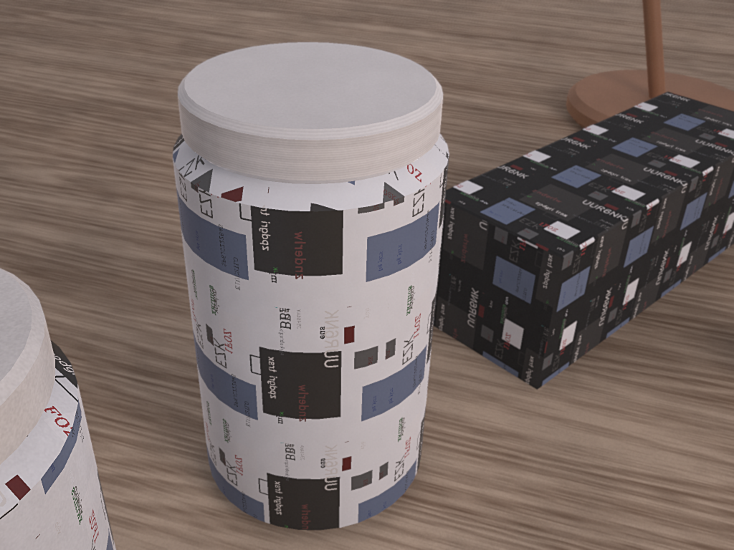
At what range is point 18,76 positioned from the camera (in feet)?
2.104

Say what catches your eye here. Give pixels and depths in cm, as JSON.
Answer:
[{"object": "box", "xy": [585, 233], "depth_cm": 31.4}]

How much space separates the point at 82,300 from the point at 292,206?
22.2 centimetres

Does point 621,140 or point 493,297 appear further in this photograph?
point 621,140

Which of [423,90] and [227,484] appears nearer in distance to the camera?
[423,90]

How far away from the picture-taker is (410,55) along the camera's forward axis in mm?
715

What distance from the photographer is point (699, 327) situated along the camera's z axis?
0.378 metres

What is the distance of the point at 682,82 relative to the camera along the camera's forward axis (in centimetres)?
61.9

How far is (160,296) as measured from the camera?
0.387m

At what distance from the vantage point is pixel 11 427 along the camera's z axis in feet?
0.454

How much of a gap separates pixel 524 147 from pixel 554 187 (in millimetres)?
209

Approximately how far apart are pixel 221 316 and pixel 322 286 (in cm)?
3.5

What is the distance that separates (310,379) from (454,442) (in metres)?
0.102

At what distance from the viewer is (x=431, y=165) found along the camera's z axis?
21.6 cm

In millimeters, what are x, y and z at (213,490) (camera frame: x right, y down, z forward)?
(-56, 79, 286)

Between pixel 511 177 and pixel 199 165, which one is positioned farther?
pixel 511 177

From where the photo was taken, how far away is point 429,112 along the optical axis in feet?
0.679

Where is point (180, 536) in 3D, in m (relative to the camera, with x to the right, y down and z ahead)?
(-0.064, 0.090, 0.269)
